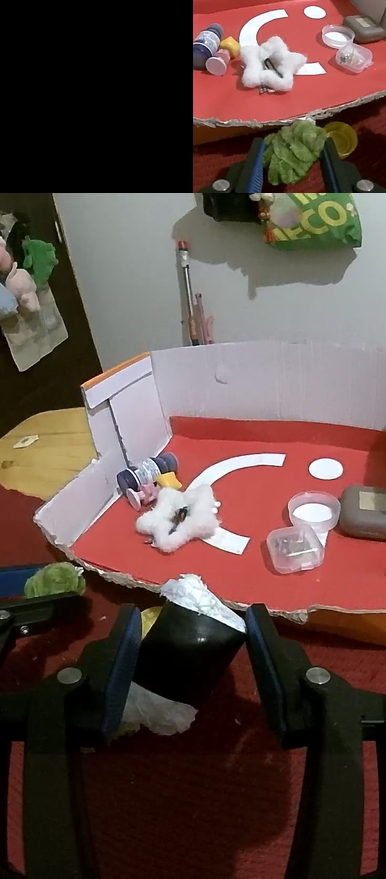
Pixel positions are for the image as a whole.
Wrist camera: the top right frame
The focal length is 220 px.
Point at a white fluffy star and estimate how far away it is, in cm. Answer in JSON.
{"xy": [271, 64], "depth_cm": 21.3}
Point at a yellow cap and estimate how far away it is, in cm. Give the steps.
Position in the image: (340, 133)
Endpoints: (334, 121), (352, 152)
Apparent size = √((352 - 334)² + (152 - 121)²) = 36 px
Physical size ≈ 2.9 cm
Distance = focal length × physical size / apparent size = 220 × 2.9 / 36 = 17.7 cm
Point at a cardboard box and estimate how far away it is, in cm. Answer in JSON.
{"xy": [235, 122], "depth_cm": 13.1}
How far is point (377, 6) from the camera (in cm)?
29.6
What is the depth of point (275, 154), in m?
0.10
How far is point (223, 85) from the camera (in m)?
0.20
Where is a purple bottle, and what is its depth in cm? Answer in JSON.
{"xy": [205, 51], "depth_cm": 19.6}
